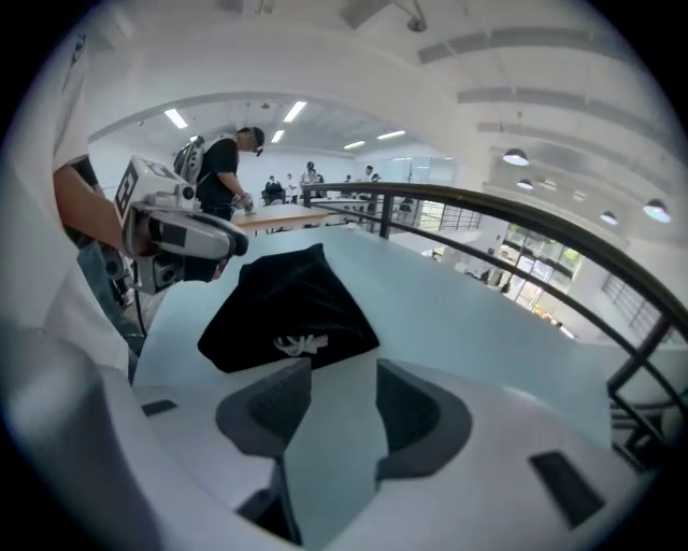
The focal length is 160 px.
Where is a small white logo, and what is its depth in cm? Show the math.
Location: (299, 342)
Endpoints: (275, 347), (327, 344)
Size in pixels = sqrt((327 - 275)**2 + (347 - 344)**2) = 52 px
Real size ~ 7.2 cm
Depth = focal length * real size / size in pixels = 160 * 7.2 / 52 = 22.2 cm
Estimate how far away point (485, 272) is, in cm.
648.5
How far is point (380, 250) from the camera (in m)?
0.619
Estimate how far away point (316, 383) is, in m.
0.184
